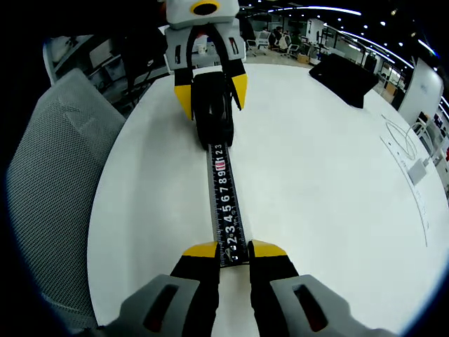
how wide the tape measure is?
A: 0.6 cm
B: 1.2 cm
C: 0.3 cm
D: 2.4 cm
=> D: 2.4 cm
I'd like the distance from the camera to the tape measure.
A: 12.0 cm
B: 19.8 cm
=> A: 12.0 cm
